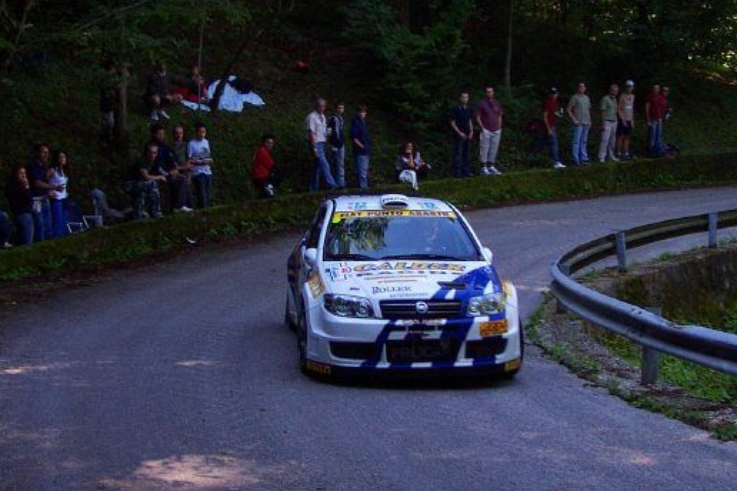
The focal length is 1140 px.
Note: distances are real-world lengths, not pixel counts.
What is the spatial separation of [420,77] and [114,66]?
1267cm

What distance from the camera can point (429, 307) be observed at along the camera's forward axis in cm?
1005

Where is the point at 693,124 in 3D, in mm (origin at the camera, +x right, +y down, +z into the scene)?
(10540, -3914, 36875)

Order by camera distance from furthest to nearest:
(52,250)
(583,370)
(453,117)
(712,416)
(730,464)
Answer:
1. (453,117)
2. (52,250)
3. (583,370)
4. (712,416)
5. (730,464)

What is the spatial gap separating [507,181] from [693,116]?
13.5 metres

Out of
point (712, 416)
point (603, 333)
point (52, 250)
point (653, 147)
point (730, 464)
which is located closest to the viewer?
point (730, 464)

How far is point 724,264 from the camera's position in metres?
19.4

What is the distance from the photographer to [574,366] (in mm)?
10974

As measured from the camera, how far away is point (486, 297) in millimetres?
10318

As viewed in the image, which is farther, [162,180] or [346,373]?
[162,180]

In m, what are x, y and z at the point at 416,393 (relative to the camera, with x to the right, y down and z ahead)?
(0.42, 1.29, 9.96)

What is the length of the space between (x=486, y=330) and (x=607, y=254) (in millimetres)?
7473

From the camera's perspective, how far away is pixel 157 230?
66.1 ft

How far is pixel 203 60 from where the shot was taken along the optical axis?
100 ft

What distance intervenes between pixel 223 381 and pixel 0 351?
2.96m

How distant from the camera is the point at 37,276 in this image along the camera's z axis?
56.3 ft

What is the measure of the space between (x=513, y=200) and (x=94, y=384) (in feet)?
58.1

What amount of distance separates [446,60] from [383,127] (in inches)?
96.5

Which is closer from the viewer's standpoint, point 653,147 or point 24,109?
point 24,109

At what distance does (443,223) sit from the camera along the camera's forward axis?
470 inches

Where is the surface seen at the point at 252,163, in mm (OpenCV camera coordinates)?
(-2579, -1822, 25371)

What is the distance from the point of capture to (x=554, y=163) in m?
28.7

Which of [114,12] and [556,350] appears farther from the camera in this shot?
[114,12]
